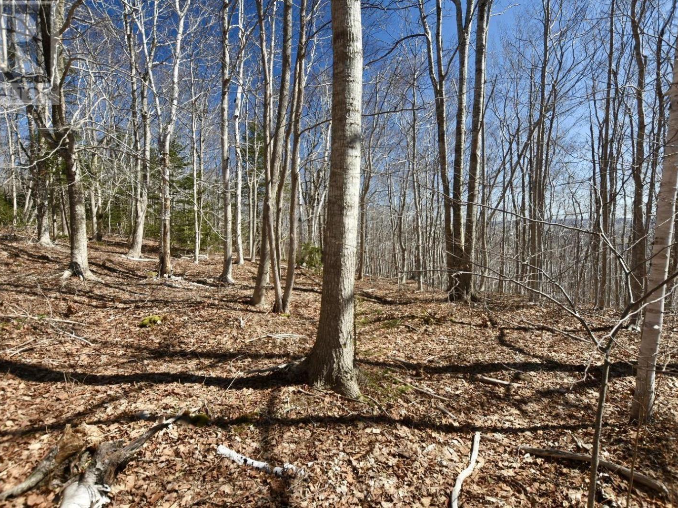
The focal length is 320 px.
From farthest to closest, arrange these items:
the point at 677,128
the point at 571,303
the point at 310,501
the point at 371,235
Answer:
the point at 371,235 → the point at 677,128 → the point at 310,501 → the point at 571,303

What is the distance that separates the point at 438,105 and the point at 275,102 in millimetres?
5767

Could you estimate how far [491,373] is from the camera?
4431mm

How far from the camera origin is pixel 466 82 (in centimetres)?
792

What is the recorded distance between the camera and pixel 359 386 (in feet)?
12.1

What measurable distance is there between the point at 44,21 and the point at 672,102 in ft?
24.0

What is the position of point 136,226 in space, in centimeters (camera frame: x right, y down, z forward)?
(-730, -99, 1205)

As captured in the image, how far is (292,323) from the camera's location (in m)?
6.05

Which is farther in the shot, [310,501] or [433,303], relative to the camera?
[433,303]

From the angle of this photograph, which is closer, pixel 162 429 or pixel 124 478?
pixel 124 478

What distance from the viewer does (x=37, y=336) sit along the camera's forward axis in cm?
450

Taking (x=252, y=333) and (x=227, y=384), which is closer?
(x=227, y=384)

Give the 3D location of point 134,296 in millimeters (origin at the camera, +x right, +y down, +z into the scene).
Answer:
(-4200, 874, 6876)

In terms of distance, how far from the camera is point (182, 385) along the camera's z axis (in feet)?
12.4

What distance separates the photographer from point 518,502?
2.48 metres

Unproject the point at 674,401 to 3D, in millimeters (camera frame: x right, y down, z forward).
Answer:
(3926, 1725, 3617)

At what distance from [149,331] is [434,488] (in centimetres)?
461

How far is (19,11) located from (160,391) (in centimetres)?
395

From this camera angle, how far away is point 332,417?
10.7ft

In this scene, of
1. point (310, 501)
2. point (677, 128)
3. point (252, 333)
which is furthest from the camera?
point (252, 333)

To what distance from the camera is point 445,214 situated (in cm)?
798

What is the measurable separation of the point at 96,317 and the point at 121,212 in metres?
16.1

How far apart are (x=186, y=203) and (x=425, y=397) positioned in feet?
48.9
